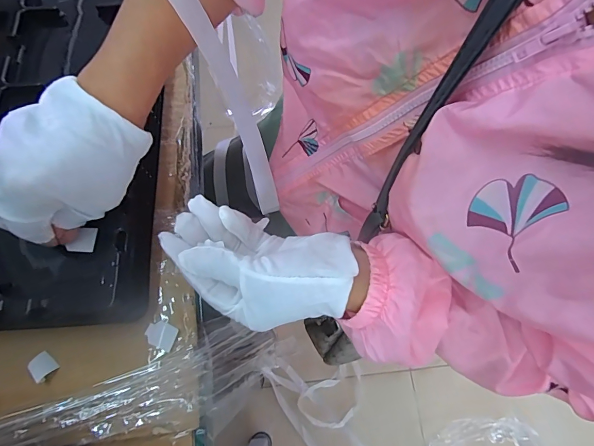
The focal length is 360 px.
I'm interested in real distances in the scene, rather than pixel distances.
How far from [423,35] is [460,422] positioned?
1012 millimetres

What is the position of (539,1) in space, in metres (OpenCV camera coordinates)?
(0.097, -0.089, 0.144)

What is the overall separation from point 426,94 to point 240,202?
438mm

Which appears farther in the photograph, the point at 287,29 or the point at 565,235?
the point at 287,29

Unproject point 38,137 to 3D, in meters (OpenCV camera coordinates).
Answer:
(-0.148, -0.049, 0.208)

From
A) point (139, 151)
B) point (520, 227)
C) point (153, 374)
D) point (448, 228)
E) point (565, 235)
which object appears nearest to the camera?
point (565, 235)

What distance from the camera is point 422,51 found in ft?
0.668

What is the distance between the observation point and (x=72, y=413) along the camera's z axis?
0.248 metres

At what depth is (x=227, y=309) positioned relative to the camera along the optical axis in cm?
25.5

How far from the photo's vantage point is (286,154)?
1.283 feet

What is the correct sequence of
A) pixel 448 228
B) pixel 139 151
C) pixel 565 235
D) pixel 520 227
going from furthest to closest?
pixel 139 151
pixel 448 228
pixel 520 227
pixel 565 235

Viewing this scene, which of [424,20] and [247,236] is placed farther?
[247,236]

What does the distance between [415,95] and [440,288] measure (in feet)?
0.429

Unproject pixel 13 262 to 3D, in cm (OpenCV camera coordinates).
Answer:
(-20.5, 2.8, 26.4)

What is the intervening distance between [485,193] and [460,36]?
0.271 ft

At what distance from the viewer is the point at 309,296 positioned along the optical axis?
235 mm

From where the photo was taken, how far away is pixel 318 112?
0.322 meters

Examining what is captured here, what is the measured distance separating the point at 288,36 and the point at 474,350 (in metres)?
0.256

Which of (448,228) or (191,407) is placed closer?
(448,228)

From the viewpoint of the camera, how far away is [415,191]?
21.1 cm

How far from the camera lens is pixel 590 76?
136 mm

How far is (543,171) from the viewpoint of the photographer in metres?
0.166

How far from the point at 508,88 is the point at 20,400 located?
36.8 cm
